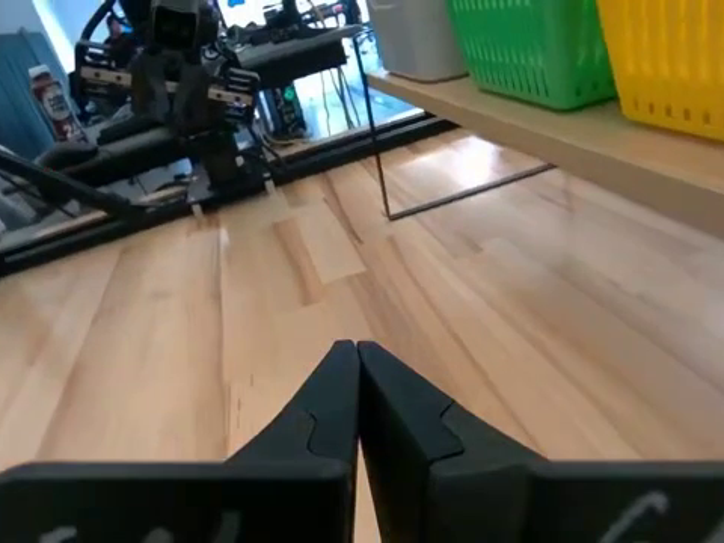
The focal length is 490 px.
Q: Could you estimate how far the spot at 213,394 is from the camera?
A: Roughly 13.2 in from the viewpoint.
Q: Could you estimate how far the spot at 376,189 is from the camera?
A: Roughly 23.9 in from the viewpoint.
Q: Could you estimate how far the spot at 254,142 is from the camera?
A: Roughly 27.5 in from the viewpoint.
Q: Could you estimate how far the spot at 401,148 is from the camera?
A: Roughly 28.5 in from the viewpoint.
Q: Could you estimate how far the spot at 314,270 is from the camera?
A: Roughly 18.1 in from the viewpoint.
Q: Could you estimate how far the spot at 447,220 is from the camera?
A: Roughly 19.3 in from the viewpoint.
